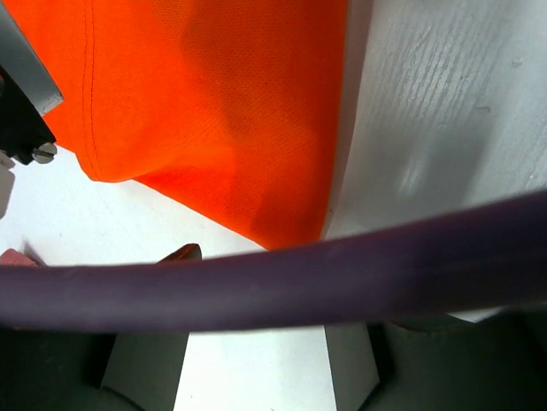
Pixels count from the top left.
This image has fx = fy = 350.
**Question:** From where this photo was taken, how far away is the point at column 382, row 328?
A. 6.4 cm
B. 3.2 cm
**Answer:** A.

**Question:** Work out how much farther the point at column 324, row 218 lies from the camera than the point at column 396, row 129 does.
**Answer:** 2.7 cm.

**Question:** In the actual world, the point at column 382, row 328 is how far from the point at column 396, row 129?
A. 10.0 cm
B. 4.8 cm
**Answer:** A.

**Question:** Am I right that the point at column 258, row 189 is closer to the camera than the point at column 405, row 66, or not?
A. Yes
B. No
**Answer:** B.

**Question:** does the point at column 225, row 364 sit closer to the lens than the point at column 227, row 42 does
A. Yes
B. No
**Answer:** B.

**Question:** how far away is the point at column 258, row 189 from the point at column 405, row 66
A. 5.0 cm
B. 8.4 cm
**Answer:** B.

